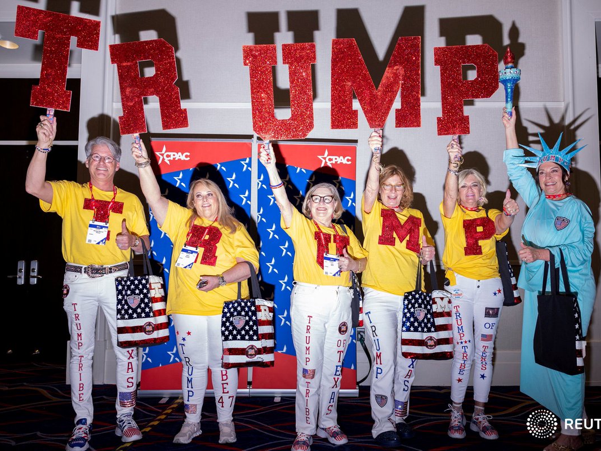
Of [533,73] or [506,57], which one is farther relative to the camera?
[533,73]

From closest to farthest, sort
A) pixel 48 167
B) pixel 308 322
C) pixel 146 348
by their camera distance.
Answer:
pixel 308 322
pixel 146 348
pixel 48 167

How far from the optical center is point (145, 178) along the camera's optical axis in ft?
9.22

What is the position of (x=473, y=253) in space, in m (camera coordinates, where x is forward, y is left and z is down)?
(2.99, -1.13, 0.19)

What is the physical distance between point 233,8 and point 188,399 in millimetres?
3613

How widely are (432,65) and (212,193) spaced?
2753 mm

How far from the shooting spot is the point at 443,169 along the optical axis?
14.4 feet

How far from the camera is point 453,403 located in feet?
9.88

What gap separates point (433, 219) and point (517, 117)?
50.4 inches

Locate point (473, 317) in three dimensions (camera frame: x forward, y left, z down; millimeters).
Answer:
(2967, -1122, 594)

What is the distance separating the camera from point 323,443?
283cm

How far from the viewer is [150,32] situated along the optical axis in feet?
14.8

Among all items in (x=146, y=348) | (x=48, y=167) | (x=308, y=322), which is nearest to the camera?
(x=308, y=322)

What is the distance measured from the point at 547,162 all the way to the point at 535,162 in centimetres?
16

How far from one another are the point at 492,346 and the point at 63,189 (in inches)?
114

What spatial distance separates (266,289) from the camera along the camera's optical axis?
157 inches

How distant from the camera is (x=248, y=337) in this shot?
2.74m

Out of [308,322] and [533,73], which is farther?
[533,73]

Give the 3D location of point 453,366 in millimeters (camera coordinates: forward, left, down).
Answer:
(3020, -1011, 931)

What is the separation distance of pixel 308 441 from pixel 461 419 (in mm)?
1020

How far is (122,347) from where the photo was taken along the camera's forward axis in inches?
110

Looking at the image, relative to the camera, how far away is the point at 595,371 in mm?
4179

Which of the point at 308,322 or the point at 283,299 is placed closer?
the point at 308,322
